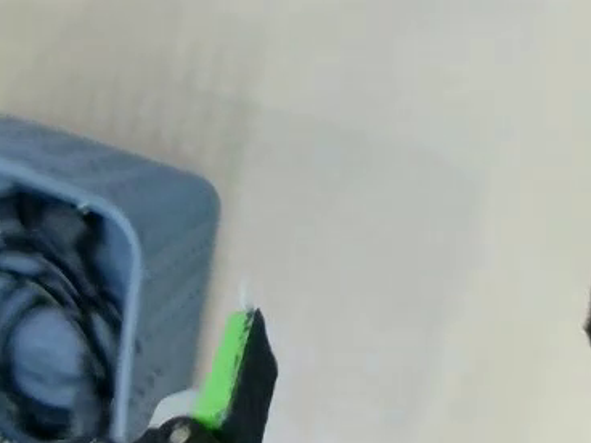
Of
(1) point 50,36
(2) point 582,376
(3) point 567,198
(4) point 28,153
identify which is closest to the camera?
(4) point 28,153

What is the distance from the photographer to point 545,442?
0.36 m

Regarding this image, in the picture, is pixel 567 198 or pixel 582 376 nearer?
pixel 567 198

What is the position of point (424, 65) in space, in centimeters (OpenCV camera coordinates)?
(7.4, -8.9, 31.9)

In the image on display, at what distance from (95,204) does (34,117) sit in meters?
0.19

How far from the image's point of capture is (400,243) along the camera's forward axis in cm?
34.6

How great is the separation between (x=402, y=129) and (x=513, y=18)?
0.09 metres

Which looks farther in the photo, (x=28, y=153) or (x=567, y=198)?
(x=567, y=198)

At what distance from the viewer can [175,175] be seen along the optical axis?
350 millimetres

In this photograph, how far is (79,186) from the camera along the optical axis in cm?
25.5

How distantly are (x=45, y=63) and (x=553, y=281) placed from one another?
367mm

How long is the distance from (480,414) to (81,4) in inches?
15.14

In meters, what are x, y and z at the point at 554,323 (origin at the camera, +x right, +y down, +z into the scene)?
(0.160, 0.066, 0.336)

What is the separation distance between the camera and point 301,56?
33.4 centimetres

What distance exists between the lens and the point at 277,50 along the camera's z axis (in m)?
0.34

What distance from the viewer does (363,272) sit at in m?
0.35

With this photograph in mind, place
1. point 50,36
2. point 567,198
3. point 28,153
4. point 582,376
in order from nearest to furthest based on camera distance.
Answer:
1. point 28,153
2. point 567,198
3. point 582,376
4. point 50,36

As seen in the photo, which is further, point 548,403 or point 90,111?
point 90,111

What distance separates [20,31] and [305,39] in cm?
21.3

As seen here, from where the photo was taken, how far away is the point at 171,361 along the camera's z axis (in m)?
0.34

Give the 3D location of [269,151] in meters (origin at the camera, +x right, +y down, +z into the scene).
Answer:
(-0.016, -0.042, 0.352)

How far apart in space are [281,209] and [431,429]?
17.9 cm

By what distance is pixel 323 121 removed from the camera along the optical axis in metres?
0.34
